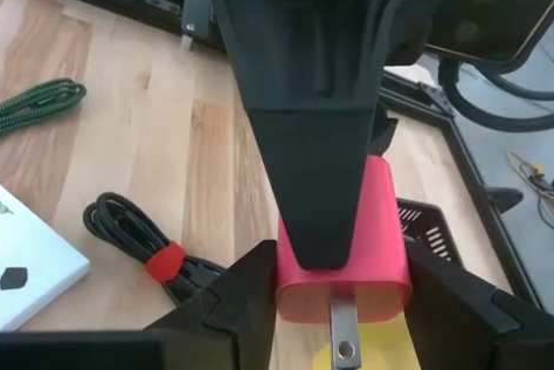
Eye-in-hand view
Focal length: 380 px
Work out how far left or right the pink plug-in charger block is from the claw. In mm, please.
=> 5 mm right
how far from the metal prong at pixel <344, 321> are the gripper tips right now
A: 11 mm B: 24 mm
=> B
